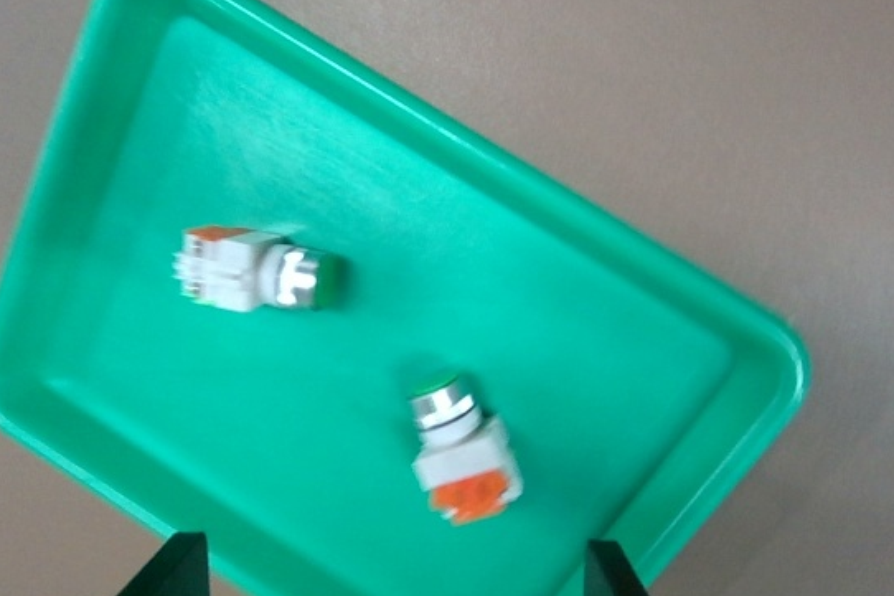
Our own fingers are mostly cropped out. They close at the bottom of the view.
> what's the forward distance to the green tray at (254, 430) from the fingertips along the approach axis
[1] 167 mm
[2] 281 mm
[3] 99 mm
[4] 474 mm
[1] 167 mm
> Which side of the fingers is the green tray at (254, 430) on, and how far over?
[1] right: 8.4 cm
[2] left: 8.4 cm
[2] left: 8.4 cm
